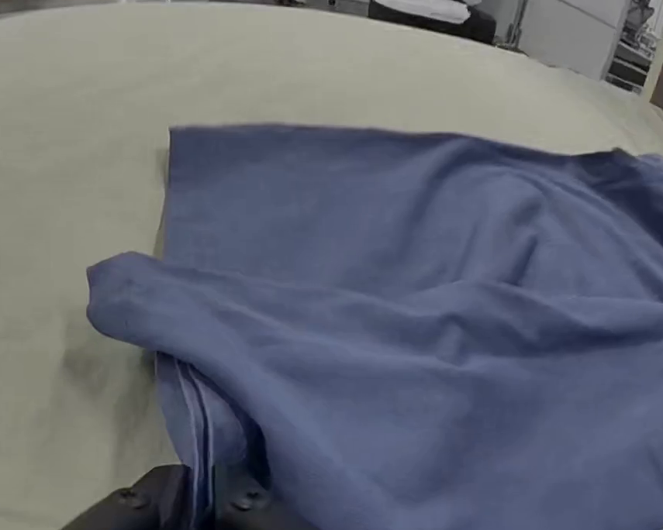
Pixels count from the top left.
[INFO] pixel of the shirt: (419, 370)
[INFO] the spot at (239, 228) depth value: 25.1 centimetres
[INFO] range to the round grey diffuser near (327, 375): round grey diffuser not visible
